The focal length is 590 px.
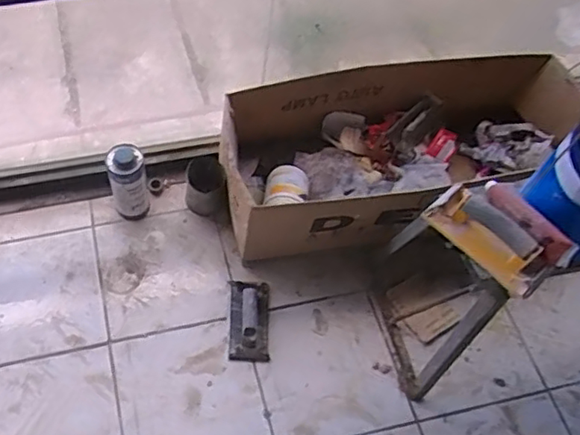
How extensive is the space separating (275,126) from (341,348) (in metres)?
0.557

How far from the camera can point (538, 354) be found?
1.396 meters

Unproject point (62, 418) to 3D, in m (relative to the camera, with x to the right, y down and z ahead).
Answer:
(-0.474, 0.421, 1.173)

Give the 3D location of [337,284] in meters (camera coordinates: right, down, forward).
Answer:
(0.106, 0.157, 1.403)

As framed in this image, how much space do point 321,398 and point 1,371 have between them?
694mm

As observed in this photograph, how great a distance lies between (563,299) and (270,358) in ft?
2.299

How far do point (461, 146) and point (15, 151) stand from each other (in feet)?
3.771

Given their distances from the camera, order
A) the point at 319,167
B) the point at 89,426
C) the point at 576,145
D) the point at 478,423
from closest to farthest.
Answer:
the point at 576,145, the point at 89,426, the point at 478,423, the point at 319,167

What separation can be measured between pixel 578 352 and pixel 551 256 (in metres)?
0.622

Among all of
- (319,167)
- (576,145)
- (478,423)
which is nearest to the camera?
(576,145)

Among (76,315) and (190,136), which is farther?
(190,136)

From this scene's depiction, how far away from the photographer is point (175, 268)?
4.582ft

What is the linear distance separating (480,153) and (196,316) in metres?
0.789

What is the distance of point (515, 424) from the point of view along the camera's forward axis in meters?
1.313

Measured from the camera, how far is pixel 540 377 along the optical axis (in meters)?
1.373

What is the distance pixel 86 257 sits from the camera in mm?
1372

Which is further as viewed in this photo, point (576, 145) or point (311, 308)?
point (311, 308)

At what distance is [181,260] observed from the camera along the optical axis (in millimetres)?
1408

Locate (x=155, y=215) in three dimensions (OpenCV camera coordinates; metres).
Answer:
(-0.341, -0.006, 1.453)

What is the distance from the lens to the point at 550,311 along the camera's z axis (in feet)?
4.753

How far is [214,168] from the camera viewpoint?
1.472 metres

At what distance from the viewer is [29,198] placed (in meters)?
1.427

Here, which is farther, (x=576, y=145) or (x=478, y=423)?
(x=478, y=423)
